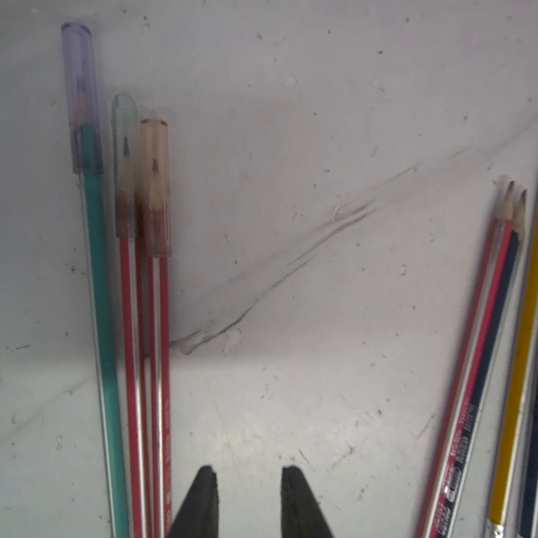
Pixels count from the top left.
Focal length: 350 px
Prompt: Tell me whether the jaws would still fall short of the teal pencil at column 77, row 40 once pushed 7 in along their axis. Answer in JSON.
Response: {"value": false}

Prompt: What lateral and vertical jog brings the TCP onto the line toward the teal pencil? Report lengths in inches. Answer in JSON. Count left and up as positive.
Response: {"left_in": 2.6, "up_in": 4.2}

